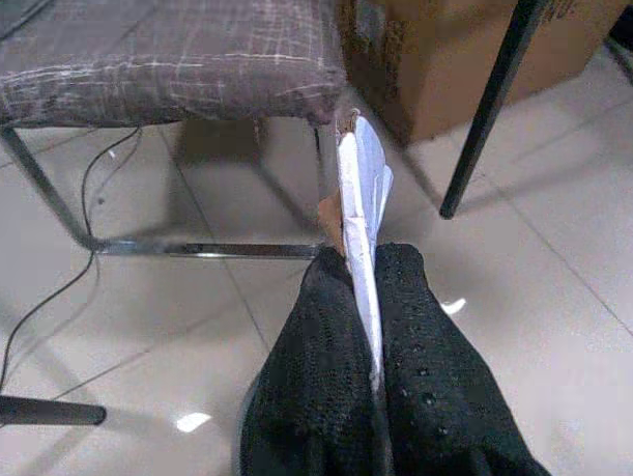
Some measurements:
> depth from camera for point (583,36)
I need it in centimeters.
87.5cm.
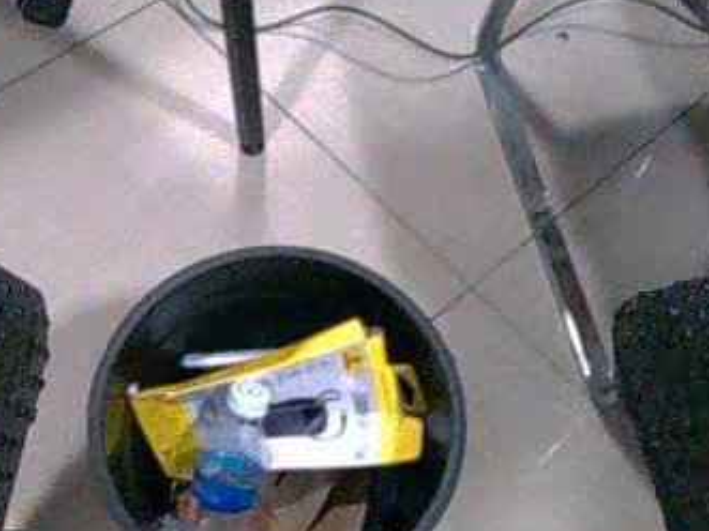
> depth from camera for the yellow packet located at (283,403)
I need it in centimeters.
67.0cm.
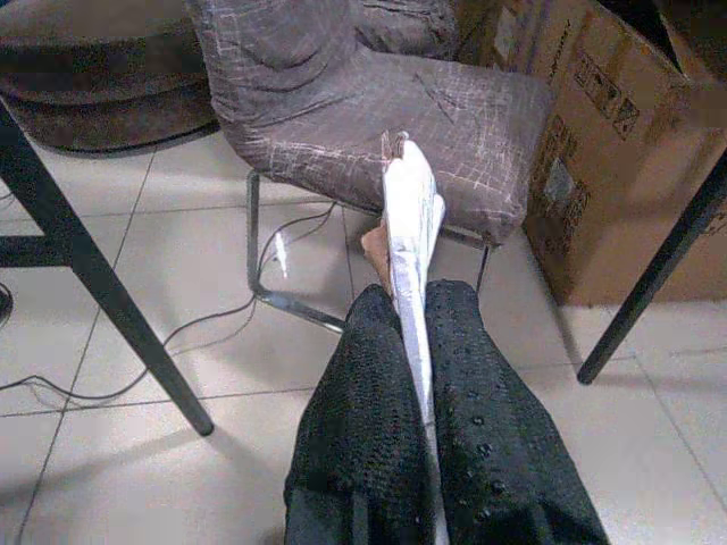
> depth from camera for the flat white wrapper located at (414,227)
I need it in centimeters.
7.9cm.
